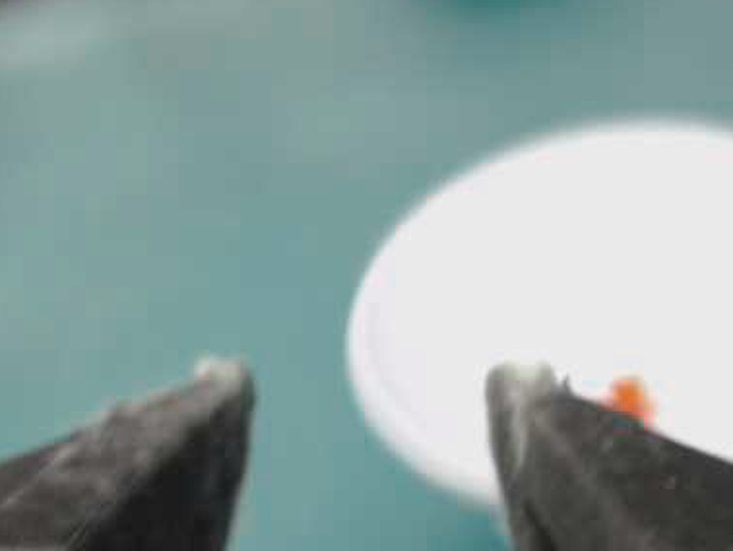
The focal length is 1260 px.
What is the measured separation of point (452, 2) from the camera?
2.117 ft

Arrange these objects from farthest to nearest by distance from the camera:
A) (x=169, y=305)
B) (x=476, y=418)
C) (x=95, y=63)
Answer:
(x=95, y=63) > (x=169, y=305) > (x=476, y=418)

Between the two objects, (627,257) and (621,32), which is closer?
(627,257)

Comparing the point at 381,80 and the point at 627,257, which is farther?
the point at 381,80

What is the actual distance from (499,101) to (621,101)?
0.184ft

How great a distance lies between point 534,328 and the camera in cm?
43.6

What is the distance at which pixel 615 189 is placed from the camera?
0.44 m

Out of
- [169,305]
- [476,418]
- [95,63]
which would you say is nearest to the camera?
[476,418]

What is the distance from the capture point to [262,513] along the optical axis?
42.8cm

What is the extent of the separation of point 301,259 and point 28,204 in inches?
6.59

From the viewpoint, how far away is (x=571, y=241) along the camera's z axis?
0.45m

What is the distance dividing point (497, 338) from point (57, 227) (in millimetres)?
255

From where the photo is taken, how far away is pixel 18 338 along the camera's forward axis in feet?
1.77

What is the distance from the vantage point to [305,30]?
0.67 m

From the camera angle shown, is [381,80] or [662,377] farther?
[381,80]

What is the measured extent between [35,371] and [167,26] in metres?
0.27

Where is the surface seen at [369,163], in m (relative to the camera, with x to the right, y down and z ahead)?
(0.001, -0.049, 0.561)

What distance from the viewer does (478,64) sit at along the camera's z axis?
59.6 cm

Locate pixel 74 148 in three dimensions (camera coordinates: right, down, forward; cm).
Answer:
(-14.7, -6.4, 64.4)

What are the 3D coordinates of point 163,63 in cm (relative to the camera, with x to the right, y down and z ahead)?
(-10.8, -11.4, 68.4)

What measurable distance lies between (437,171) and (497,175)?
0.10m

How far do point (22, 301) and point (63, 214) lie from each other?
59mm

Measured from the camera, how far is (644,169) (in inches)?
17.32
